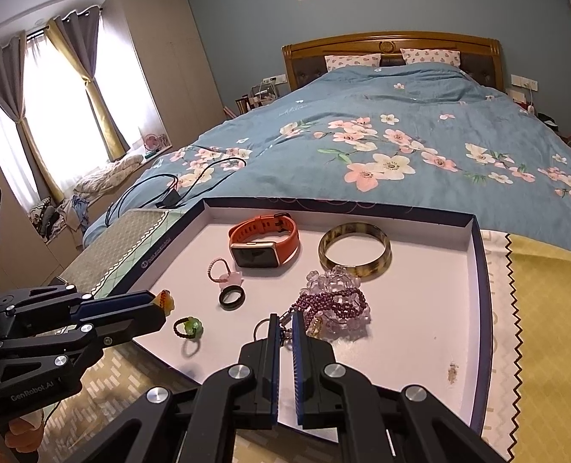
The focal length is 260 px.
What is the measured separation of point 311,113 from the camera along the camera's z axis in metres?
0.851

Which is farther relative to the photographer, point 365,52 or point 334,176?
point 365,52

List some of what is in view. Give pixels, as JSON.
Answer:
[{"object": "silver key ring", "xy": [261, 329]}, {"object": "green bead ring", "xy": [188, 327]}]

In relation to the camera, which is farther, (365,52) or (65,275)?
(365,52)

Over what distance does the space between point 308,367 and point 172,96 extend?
271.1 cm

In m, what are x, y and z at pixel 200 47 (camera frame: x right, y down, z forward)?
(-0.906, -2.049, 2.230)

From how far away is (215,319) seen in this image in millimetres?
197

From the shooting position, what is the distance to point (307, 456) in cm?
10.2

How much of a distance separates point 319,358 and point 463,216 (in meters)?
0.180

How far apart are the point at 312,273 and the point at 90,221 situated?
2151mm

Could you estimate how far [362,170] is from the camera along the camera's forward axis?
456 millimetres

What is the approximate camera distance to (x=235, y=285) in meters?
0.216

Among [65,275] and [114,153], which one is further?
[114,153]

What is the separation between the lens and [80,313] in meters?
0.121

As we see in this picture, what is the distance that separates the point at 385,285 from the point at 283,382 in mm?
102

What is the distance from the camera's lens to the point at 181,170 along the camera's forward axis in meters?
0.885

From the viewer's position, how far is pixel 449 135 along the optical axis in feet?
2.119

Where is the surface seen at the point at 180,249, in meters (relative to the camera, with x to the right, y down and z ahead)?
(-0.121, 0.019, 0.286)
